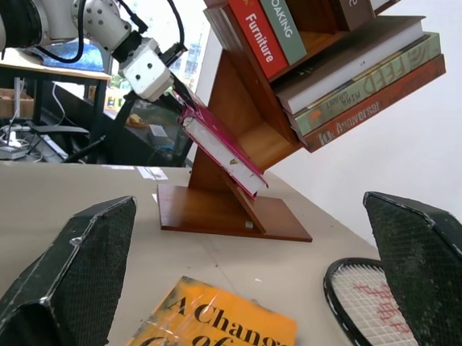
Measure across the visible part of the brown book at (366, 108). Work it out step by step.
True size ~ 23.3 cm
Edges: (307, 145), (444, 62)
Size in the image = sqrt((444 - 307)**2 + (145 - 62)**2) = 160 px
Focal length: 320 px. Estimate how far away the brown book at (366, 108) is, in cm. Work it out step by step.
Depth = focal length * true size / size in the image = 320 * 23.3 / 160 = 46.6 cm
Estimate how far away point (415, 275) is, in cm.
7.6
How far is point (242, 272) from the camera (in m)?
0.468
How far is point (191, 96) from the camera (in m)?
0.465
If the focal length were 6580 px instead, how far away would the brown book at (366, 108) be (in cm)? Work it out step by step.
Depth = focal length * true size / size in the image = 6580 * 23.3 / 160 = 958.2 cm
